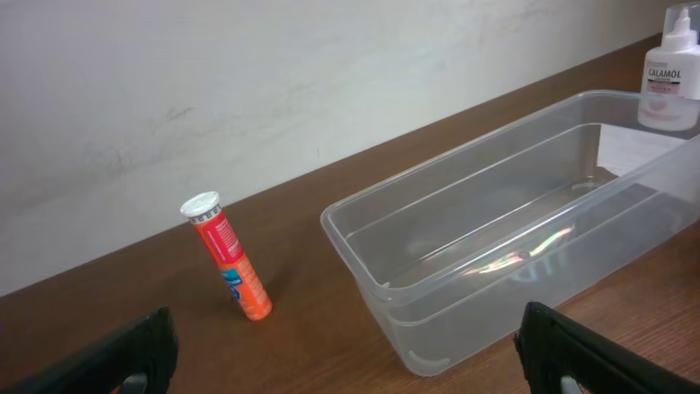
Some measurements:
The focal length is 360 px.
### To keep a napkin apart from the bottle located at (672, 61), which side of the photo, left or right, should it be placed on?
left

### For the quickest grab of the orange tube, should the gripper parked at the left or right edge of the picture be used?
left

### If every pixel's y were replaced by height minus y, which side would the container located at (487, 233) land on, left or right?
right

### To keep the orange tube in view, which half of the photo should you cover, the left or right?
right

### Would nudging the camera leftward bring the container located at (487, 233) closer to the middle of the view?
no

